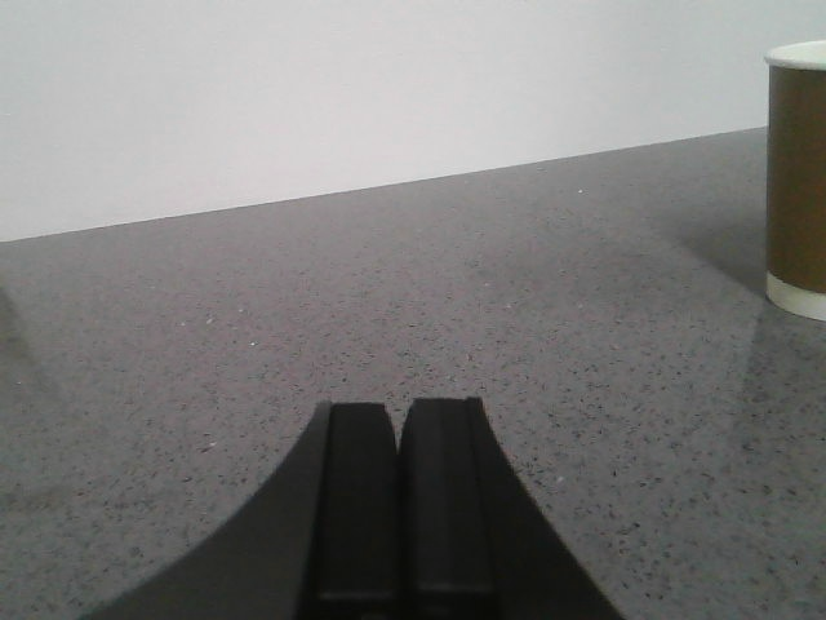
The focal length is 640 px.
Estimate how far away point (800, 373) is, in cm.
29.1
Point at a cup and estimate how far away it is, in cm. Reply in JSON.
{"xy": [795, 187], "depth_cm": 32.2}
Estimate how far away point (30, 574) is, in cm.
23.9
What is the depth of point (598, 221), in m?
0.496
